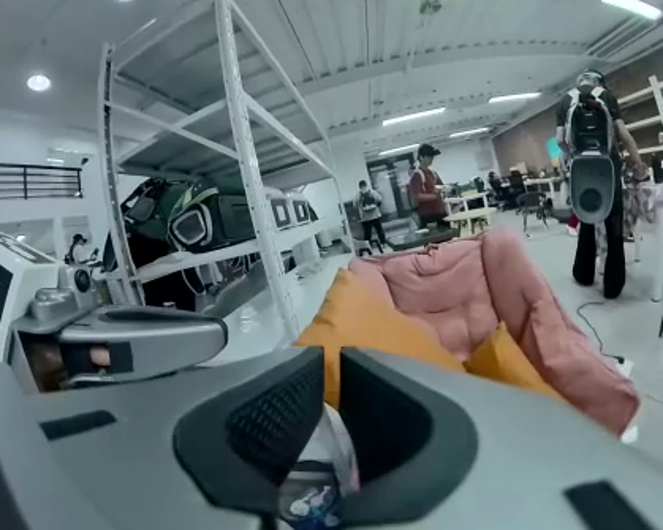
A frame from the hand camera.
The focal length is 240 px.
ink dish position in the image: Ink dish not visible
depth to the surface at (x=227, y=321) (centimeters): 116.9
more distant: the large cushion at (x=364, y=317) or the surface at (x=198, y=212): surface at (x=198, y=212)
